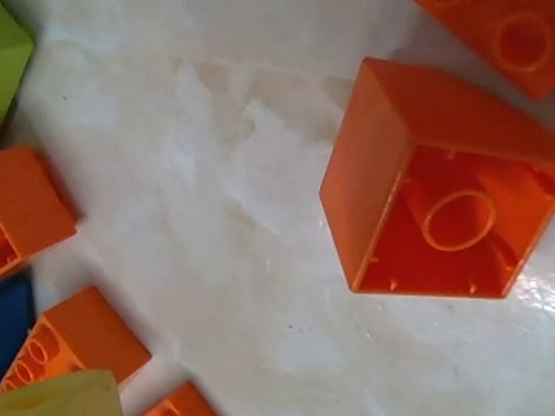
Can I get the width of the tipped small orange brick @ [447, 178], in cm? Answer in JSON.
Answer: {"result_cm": 4.1}
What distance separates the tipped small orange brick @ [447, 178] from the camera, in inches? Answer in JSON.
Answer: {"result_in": 3.9}
